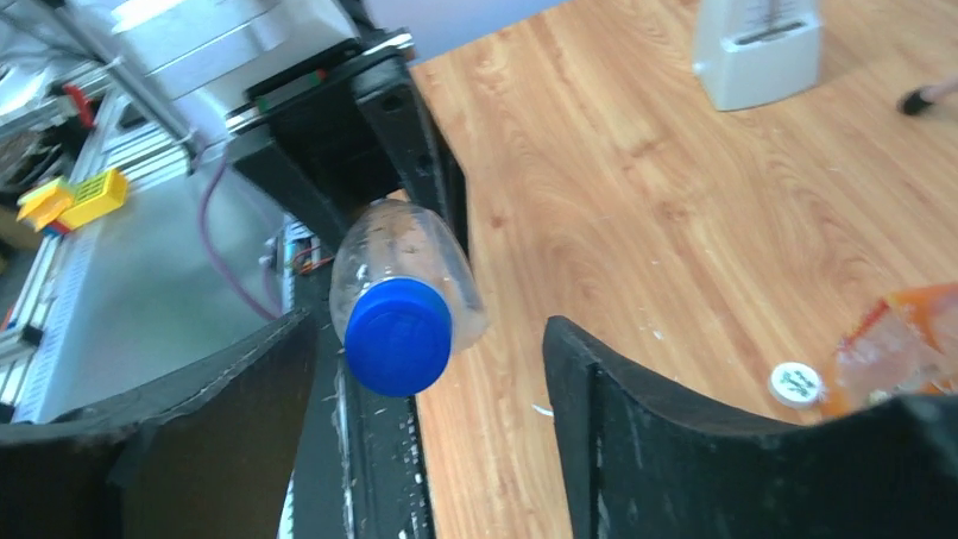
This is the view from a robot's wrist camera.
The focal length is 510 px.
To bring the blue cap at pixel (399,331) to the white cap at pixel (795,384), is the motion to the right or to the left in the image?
right
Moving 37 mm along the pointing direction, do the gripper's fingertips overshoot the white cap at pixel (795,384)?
no
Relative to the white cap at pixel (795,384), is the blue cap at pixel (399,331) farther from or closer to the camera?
closer
